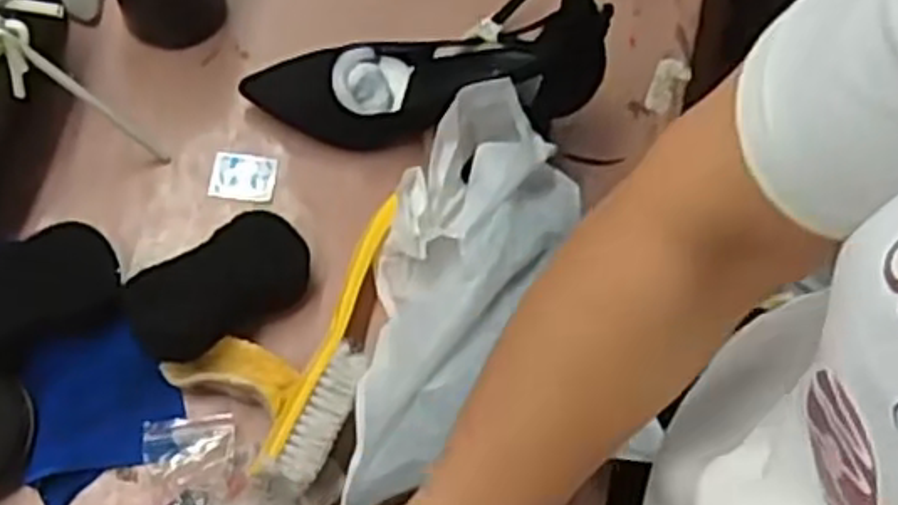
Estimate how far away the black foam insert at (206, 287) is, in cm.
64.6
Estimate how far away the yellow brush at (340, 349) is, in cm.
63.1
